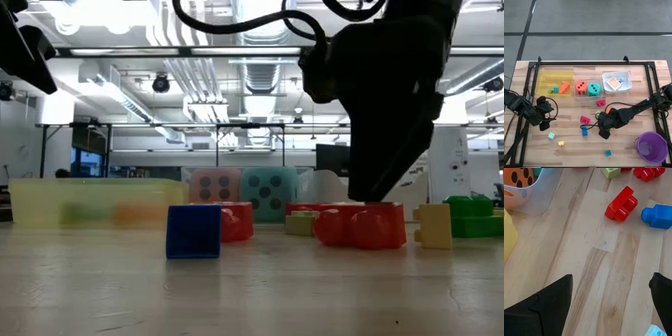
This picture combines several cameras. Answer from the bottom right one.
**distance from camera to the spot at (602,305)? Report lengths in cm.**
24.5

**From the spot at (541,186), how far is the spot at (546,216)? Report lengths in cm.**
7.4

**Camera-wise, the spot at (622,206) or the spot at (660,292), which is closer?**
spot at (660,292)

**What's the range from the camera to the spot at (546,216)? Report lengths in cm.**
29.8

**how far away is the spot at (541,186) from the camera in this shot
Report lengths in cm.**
32.2

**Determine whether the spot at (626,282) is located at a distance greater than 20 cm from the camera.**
Yes

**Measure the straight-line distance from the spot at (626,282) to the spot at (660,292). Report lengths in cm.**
17.4

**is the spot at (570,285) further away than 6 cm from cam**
Yes

